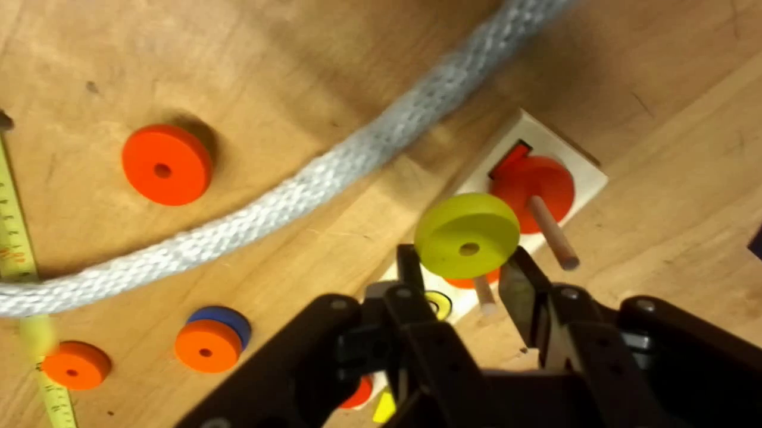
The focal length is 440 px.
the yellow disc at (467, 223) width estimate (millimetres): 36
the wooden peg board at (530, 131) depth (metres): 0.191
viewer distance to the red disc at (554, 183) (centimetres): 19.1
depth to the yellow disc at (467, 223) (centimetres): 14.8
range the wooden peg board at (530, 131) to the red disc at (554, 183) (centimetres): 2.5
